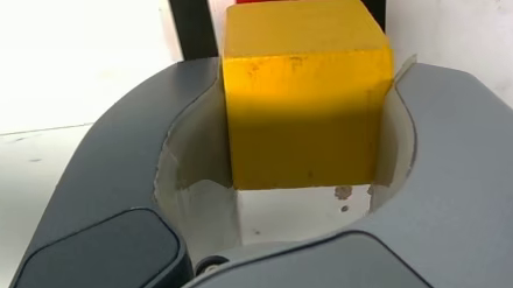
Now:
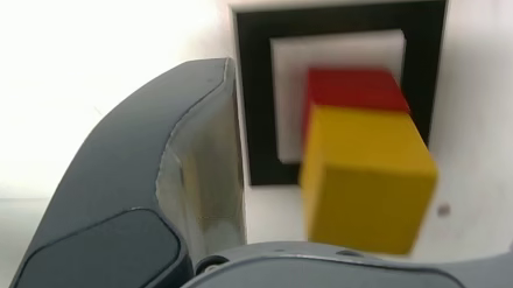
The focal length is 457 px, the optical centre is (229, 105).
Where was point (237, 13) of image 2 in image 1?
out of view
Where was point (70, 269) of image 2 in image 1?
on the gripper
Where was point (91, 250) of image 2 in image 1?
on the gripper
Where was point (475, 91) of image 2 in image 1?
out of view
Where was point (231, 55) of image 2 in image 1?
out of view
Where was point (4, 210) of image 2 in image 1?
out of view
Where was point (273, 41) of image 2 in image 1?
out of view
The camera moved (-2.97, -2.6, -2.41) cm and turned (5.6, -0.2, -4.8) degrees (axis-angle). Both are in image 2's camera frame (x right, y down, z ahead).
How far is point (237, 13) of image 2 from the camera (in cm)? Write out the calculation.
Same point in image 1: out of view, so can't triangulate
Depth ≈ 21.2 cm
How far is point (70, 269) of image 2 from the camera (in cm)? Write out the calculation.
Same point in image 1: it moves with the camera, so can't triangulate
Depth ≈ 6.8 cm
